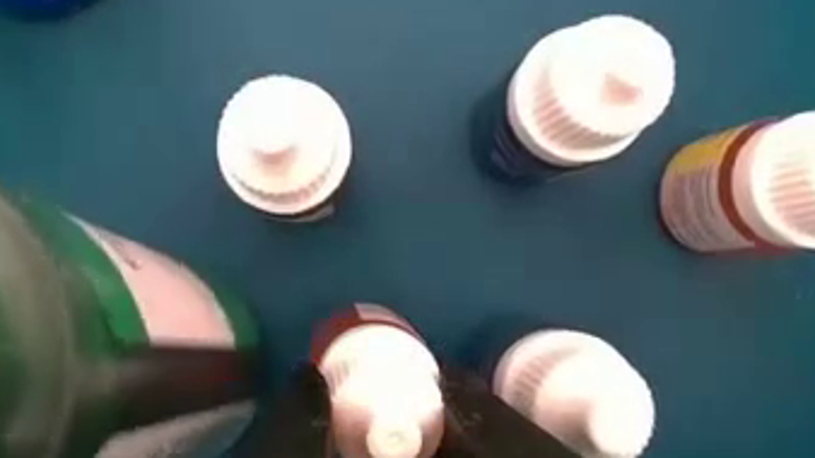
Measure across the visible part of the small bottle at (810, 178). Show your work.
True size ≈ 1.8 cm
Edges: (808, 112), (814, 249)
Apparent size = √((814 - 808)² + (249 - 112)²) = 137 px
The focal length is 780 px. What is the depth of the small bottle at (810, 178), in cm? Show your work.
Distance = focal length × true size / apparent size = 780 × 1.8 / 137 = 10.2 cm
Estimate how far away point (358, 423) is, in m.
0.09
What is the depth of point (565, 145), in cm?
10.0
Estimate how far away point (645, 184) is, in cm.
13.2
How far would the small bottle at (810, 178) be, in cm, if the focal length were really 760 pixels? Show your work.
Distance = focal length × true size / apparent size = 760 × 1.8 / 137 = 10.0 cm
